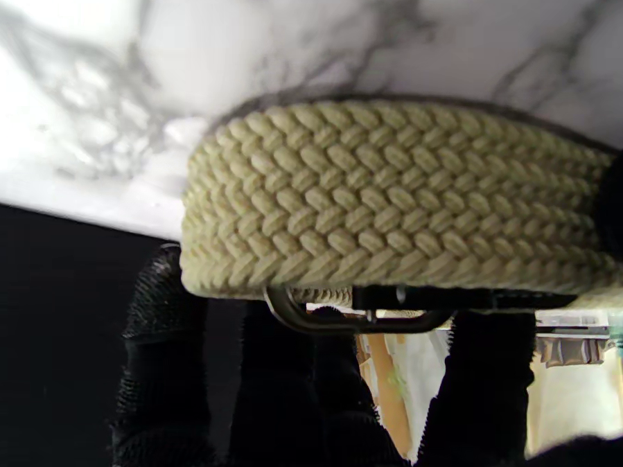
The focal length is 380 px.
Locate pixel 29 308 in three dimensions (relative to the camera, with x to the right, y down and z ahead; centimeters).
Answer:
(-10.5, 2.8, 15.4)

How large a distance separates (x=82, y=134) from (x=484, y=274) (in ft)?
0.311

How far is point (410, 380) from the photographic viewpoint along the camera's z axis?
121.2 centimetres

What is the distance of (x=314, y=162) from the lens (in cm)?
6.4

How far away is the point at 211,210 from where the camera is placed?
0.074m

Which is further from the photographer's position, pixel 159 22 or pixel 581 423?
pixel 581 423

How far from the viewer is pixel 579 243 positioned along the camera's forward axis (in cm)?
6.7

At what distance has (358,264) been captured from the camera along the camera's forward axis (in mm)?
62

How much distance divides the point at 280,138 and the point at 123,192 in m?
0.088

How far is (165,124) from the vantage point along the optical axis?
87 millimetres

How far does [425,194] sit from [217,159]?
0.039m

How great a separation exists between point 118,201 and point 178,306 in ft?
0.203

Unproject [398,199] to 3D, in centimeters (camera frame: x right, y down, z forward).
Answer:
(1.5, -0.6, 6.1)

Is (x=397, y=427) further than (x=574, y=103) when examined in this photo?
Yes

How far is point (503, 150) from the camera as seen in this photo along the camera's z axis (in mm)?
63

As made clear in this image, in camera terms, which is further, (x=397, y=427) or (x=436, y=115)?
(x=397, y=427)

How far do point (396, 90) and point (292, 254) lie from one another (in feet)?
0.112

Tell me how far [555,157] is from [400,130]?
3.1cm

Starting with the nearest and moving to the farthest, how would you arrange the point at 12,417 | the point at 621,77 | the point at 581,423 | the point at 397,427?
the point at 621,77, the point at 12,417, the point at 397,427, the point at 581,423

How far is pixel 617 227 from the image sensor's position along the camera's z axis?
0.061 metres

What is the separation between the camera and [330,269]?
0.063m

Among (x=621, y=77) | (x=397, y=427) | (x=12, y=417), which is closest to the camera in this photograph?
(x=621, y=77)

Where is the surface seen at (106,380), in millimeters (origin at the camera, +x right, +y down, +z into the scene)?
(-85, 62, 168)
